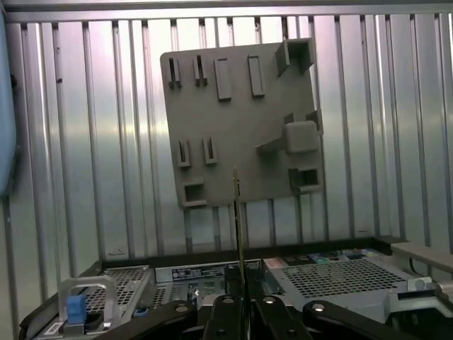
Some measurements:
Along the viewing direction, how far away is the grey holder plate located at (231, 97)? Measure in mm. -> I'd estimate 387 millimeters.
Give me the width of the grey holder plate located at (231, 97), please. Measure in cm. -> Somewhere near 20 centimeters.
